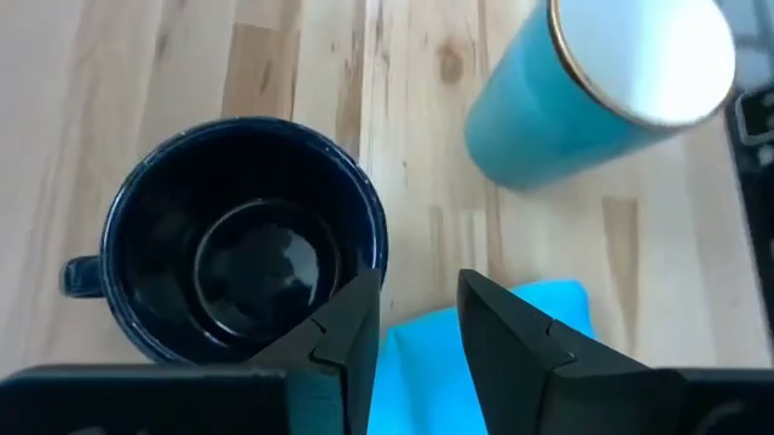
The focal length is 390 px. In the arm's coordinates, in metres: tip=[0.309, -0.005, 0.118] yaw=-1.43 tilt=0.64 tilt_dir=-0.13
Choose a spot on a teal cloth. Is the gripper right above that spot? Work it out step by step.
Teal cloth: at (431, 369)
Spot straight below the gripper: (365, 309)
Gap right in the image ≈ 0.035 m
Gap up in the image ≈ -0.033 m
Image right, in the arm's axes = (cos(yaw), sin(yaw)) = (cos(-1.43), sin(-1.43)) = (0.140, -0.990)
Image up, in the arm's axes = (-sin(yaw), cos(yaw)) = (0.990, 0.140)
Move = gap right × image right + gap up × image up = 0.035 × (0.140, -0.990) + (-0.033) × (0.990, 0.140) = (-0.028, -0.039) m
Target = tip + move = (0.309, -0.005) + (-0.028, -0.039) = (0.281, -0.044) m
Distance to move = √((-0.028)² + (-0.039)²) = 0.048 m
Lined up (within 0.02 m)? 0.048 ≥ 0.02, so no
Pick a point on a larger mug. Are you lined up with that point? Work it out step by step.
Larger mug: at (600, 90)
Spot straight below the gripper: (365, 309)
Gap right in the image ≈ 0.082 m
Gap up in the image ≈ 0.084 m
Image right, in the arm's axes = (cos(yaw), sin(yaw)) = (cos(-1.43), sin(-1.43)) = (0.140, -0.990)
Image up, in the arm's axes = (-sin(yaw), cos(yaw)) = (0.990, 0.140)
Move = gap right × image right + gap up × image up = 0.082 × (0.140, -0.990) + 0.084 × (0.990, 0.140) = (0.095, -0.069) m
Target = tip + move = (0.309, -0.005) + (0.095, -0.069) = (0.404, -0.074) m
Distance to move = √(0.095² + (-0.069)²) = 0.117 m
Lined up (within 0.02 m)? 0.117 ≥ 0.02, so no
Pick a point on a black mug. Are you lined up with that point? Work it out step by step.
Black mug: at (242, 272)
Spot straight below the gripper: (365, 309)
Gap right in the image ≈ -0.065 m
Gap up in the image ≈ 0.015 m
Image right, in the arm's axes = (cos(yaw), sin(yaw)) = (cos(-1.43), sin(-1.43)) = (0.140, -0.990)
Image up, in the arm's axes = (-sin(yaw), cos(yaw)) = (0.990, 0.140)
Move = gap right × image right + gap up × image up = -0.065 × (0.140, -0.990) + 0.015 × (0.990, 0.140) = (0.006, 0.066) m
Target = tip + move = (0.309, -0.005) + (0.006, 0.066) = (0.315, 0.061) m
Distance to move = √(0.006² + 0.066²) = 0.066 m
Lined up (within 0.02 m)? 0.066 ≥ 0.02, so no
